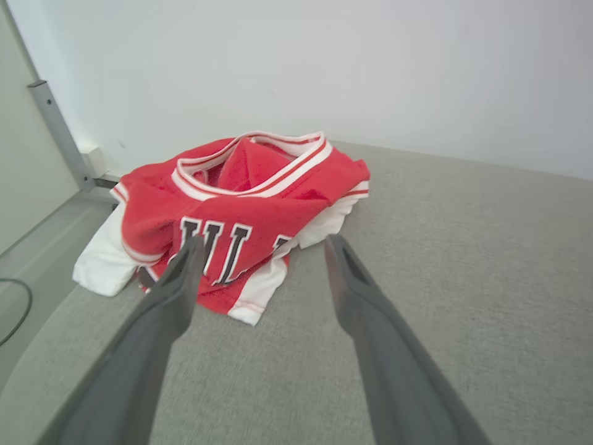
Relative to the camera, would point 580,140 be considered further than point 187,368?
Yes

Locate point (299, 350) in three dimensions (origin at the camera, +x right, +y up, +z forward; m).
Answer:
(0.003, -0.096, 0.223)

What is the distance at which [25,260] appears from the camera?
73.7 centimetres

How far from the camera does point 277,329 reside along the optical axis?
0.234m

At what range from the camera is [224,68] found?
618 mm

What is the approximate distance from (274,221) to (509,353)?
194 millimetres

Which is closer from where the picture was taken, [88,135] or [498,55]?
[498,55]

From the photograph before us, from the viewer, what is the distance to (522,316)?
0.244m

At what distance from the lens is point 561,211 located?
34.4 cm

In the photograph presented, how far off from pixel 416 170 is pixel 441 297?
0.659 ft

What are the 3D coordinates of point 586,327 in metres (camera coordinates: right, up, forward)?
(0.222, -0.080, 0.239)

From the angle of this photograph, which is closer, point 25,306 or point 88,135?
point 25,306

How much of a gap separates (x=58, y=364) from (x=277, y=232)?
0.700 ft

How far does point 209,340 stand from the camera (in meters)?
0.227

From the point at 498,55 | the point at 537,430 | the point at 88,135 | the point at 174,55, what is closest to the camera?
the point at 537,430

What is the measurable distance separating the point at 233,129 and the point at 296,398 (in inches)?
24.39

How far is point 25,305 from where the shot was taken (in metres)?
0.653

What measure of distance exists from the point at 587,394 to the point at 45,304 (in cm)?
94.4

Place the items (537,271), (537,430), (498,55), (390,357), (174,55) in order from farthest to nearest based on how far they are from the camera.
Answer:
1. (174,55)
2. (498,55)
3. (537,271)
4. (537,430)
5. (390,357)

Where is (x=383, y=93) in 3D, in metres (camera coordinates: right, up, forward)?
(0.160, 0.240, 0.582)

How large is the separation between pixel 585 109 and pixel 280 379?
648 millimetres

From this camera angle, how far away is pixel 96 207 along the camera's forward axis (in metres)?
0.888

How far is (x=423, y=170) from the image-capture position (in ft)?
1.330
